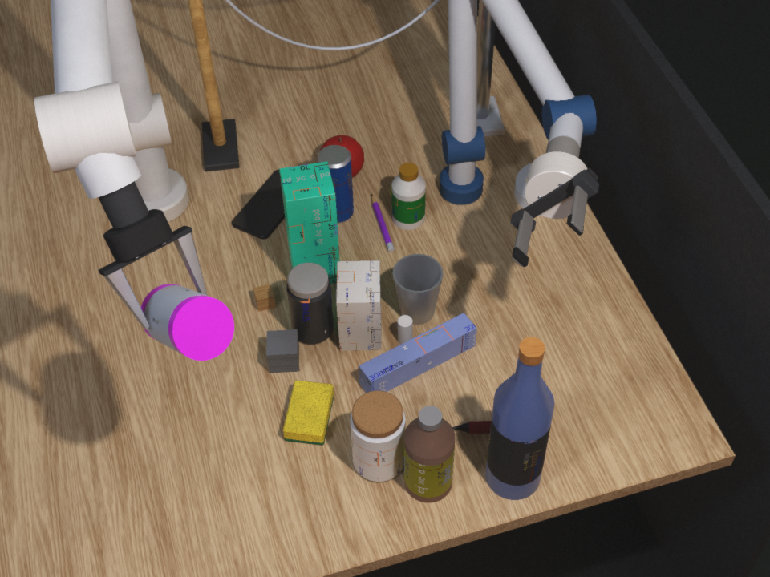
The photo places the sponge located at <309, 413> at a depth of 1.58 meters.
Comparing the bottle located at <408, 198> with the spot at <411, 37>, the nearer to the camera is the bottle located at <408, 198>.
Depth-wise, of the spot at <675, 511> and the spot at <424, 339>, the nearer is the spot at <424, 339>.
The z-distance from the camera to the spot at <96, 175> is 1.19 meters.
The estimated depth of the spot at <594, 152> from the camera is 2.10 meters.
